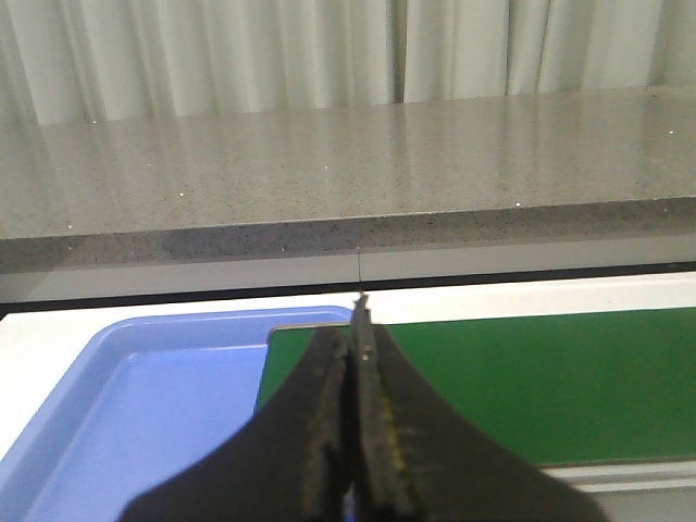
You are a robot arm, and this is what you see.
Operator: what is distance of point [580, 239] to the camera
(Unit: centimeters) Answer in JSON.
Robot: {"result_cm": 60.5}
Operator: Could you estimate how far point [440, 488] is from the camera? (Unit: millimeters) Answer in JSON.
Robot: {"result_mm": 62}
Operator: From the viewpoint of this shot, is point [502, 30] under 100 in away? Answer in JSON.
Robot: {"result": true}
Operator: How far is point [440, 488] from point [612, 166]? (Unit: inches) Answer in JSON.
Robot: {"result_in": 27.4}
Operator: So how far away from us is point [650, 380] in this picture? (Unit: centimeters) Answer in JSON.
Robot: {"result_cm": 35.9}
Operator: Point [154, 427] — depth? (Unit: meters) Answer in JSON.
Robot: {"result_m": 0.440}
